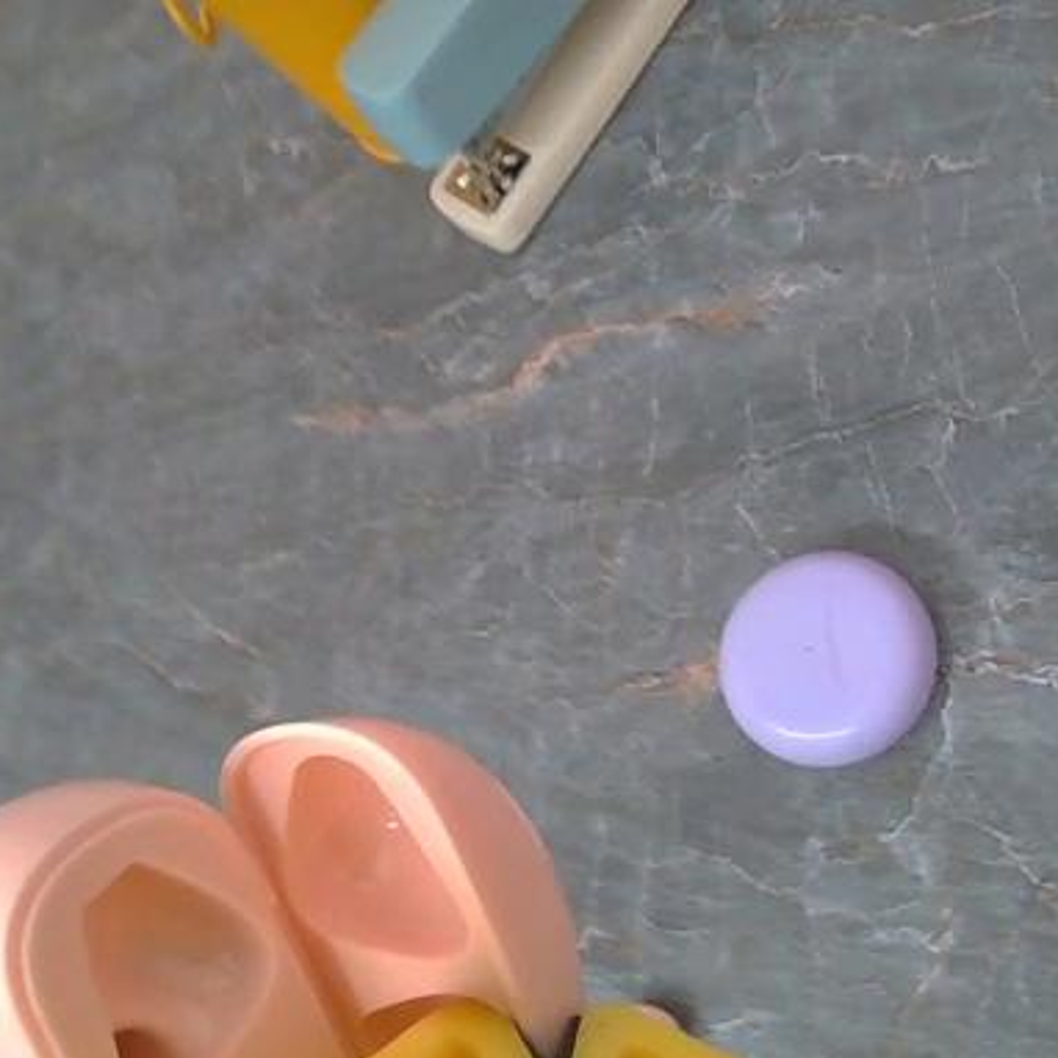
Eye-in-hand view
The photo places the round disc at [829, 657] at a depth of 23.8 cm.
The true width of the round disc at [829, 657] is 4.9 cm.
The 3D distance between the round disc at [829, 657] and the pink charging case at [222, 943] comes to 17.8 cm.
